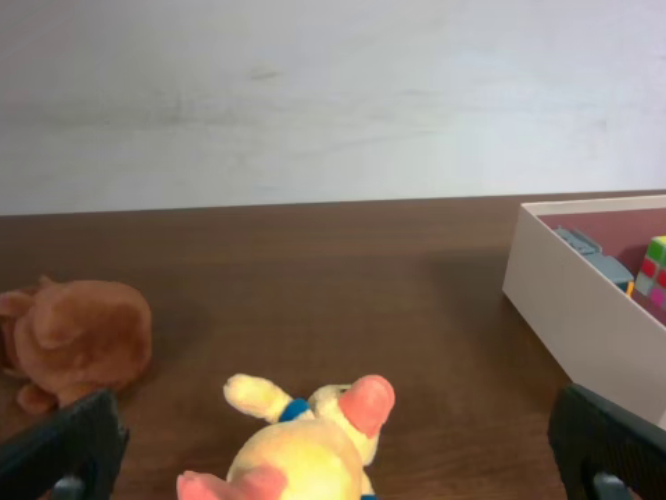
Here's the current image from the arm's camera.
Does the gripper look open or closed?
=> Open
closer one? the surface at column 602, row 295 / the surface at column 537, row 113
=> The surface at column 602, row 295.
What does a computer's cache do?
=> It keeps recently or often used data close at hand so it can be reached faster.
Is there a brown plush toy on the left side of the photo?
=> Yes, there is.
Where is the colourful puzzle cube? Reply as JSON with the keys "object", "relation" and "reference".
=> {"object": "colourful puzzle cube", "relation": "in", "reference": "white box"}
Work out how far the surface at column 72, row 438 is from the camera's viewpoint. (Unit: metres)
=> 0.078 metres.
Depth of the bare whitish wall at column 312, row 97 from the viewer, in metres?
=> 0.544 metres.
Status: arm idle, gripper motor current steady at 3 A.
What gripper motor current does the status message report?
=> The gripper motor current is 3 A.
